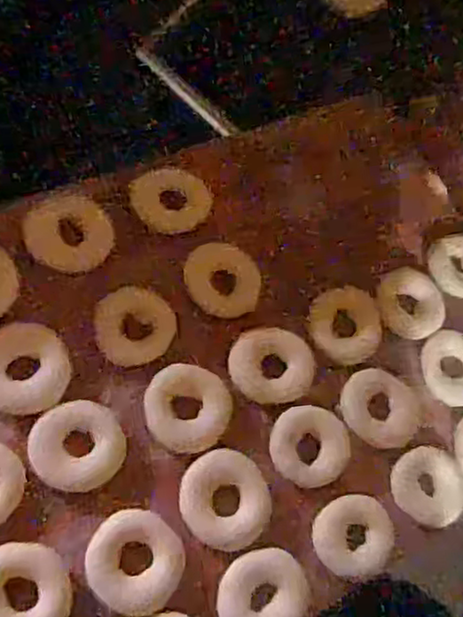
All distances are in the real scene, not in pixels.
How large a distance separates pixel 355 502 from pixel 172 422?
6.68 inches

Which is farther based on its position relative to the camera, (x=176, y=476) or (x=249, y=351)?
(x=249, y=351)

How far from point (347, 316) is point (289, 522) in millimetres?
195

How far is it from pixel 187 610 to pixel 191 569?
0.095ft

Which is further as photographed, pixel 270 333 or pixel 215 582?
pixel 270 333

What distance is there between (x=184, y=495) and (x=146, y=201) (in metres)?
0.26

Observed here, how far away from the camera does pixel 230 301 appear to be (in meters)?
0.61

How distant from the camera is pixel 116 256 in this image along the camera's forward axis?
60.0 centimetres

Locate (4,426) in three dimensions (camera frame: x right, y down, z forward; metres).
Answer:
(-0.172, 0.091, 0.519)

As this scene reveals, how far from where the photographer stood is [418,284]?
687 mm

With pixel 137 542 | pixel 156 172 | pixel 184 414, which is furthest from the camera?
pixel 156 172

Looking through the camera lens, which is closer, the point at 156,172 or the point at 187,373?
the point at 187,373

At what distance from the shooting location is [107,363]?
56.2 centimetres

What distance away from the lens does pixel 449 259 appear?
2.329 ft

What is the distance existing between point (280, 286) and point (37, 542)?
29.9cm

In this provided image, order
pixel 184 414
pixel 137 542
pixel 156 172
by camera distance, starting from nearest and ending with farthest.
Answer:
pixel 137 542 < pixel 184 414 < pixel 156 172

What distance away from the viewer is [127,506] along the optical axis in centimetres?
52.3

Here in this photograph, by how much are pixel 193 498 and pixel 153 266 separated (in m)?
0.20

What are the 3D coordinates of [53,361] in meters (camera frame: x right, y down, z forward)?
(-0.142, 0.043, 0.550)

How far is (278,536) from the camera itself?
0.55 meters

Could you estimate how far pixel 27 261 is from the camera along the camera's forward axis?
0.58 meters

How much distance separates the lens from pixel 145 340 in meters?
0.58

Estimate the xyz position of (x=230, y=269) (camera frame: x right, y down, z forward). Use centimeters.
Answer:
(-0.2, -3.3, 62.2)
